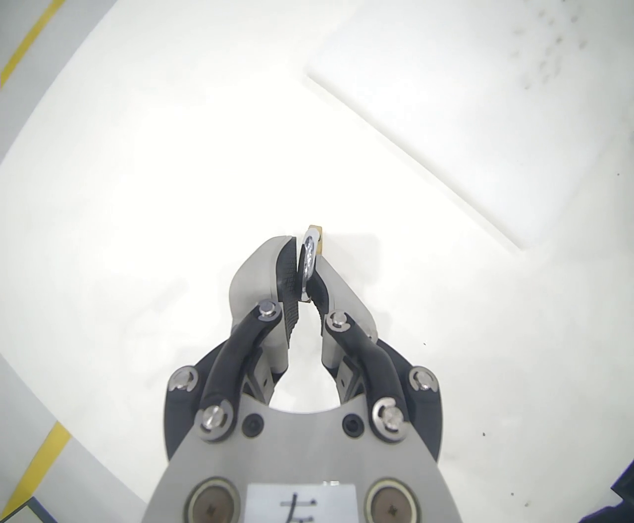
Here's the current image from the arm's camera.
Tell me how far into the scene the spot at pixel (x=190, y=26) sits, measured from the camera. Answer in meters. 0.17 meters or so.
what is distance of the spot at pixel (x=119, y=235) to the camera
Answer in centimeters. 17 centimeters.
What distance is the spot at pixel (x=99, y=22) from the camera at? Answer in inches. Maybe 7 inches.
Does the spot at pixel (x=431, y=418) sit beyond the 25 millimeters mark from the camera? Yes.
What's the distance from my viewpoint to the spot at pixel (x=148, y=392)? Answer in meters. Roughly 0.18 meters.
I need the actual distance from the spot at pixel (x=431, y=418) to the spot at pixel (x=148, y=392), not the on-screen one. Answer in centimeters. Looks like 20 centimeters.
